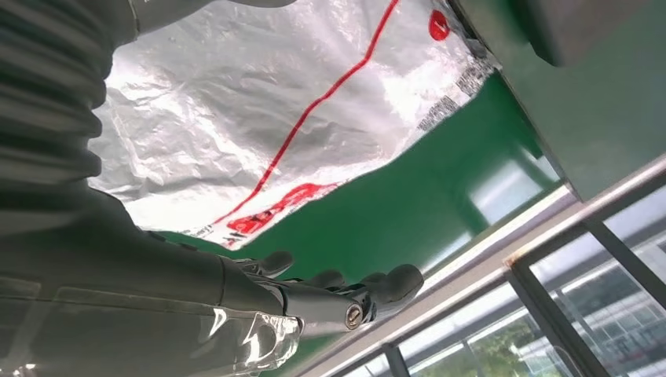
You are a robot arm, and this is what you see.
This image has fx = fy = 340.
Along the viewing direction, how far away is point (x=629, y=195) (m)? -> 2.109
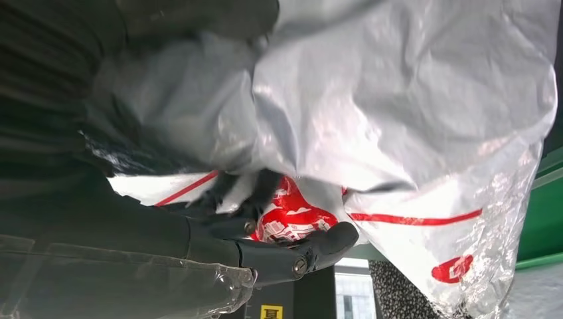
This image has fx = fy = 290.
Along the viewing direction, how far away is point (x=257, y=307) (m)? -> 0.288
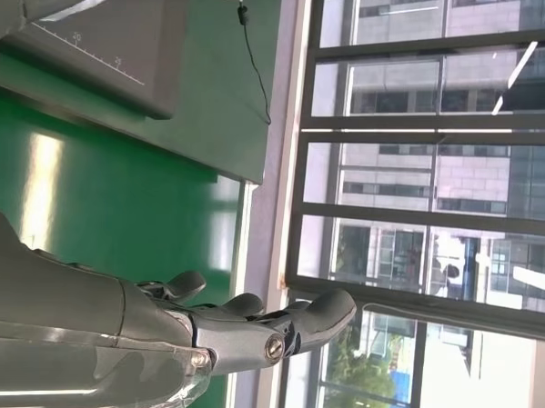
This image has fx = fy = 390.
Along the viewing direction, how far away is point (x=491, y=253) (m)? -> 2.408
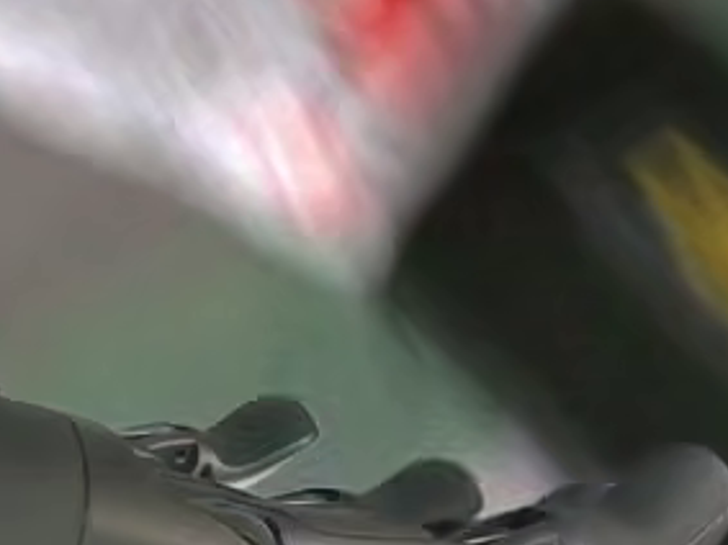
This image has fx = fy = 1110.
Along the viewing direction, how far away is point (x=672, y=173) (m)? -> 0.347
